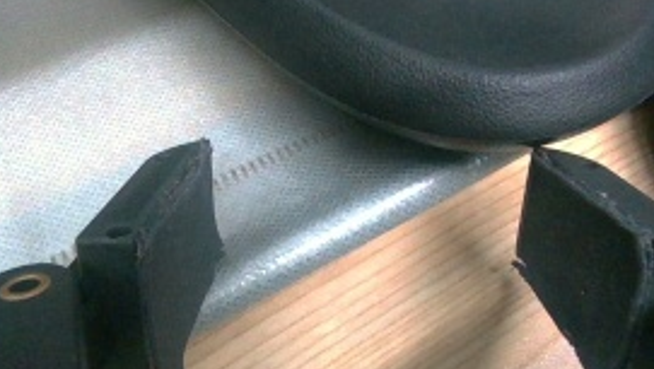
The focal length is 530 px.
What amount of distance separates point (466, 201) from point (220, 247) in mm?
55

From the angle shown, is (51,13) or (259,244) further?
(51,13)

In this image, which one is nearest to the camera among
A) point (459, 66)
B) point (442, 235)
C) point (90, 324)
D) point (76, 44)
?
point (90, 324)

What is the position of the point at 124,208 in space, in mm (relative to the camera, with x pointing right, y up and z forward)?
(-28, -3, 72)

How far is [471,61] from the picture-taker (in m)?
0.094

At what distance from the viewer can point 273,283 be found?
10.7 centimetres

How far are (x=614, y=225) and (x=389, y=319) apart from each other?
51 mm

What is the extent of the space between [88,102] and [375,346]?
89 mm

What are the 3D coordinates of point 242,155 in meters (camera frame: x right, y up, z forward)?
(-0.020, 0.007, 0.121)

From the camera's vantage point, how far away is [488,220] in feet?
0.383

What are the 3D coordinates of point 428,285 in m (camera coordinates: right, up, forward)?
(0.021, -0.021, 0.109)

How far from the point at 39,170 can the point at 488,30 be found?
4.00 inches

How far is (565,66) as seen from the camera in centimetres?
9.4

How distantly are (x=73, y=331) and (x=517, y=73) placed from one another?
3.15 inches

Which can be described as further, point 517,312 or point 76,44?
point 76,44

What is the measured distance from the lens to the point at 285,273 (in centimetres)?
10.8

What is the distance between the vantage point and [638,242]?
0.207ft

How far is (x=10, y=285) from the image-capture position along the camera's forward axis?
6.5 centimetres

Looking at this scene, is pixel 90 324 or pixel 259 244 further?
pixel 259 244

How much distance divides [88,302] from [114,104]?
7.4cm

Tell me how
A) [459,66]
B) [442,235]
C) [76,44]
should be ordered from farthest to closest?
1. [76,44]
2. [442,235]
3. [459,66]

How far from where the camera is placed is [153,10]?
144 mm

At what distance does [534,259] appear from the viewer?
8.9 cm
